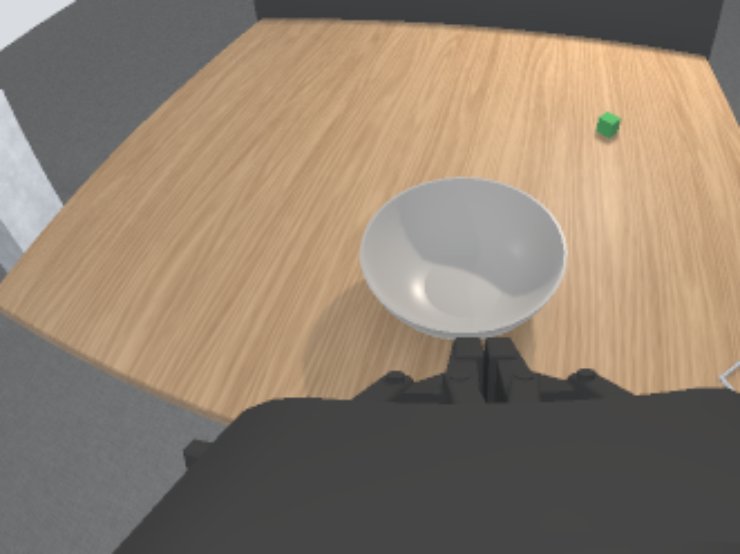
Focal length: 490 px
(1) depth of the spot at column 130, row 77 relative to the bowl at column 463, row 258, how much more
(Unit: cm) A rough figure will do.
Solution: The additional distance from the camera to the spot at column 130, row 77, beyond the bowl at column 463, row 258, is 187cm.
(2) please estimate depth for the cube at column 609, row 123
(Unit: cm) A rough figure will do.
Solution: Seen from the camera, the cube at column 609, row 123 lies at a depth of 58cm.
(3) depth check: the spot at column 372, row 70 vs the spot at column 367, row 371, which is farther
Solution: Between the spot at column 372, row 70 and the spot at column 367, row 371, the one lying at greater depth is the spot at column 372, row 70.
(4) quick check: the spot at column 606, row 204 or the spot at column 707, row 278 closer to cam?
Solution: Between the spot at column 606, row 204 and the spot at column 707, row 278, the one closer to the camera is the spot at column 707, row 278.
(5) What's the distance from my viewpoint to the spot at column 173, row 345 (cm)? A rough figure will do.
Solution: The range from the camera to the spot at column 173, row 345 is 48cm.
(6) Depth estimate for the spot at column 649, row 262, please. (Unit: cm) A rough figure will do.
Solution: Seen from the camera, the spot at column 649, row 262 lies at a depth of 46cm.
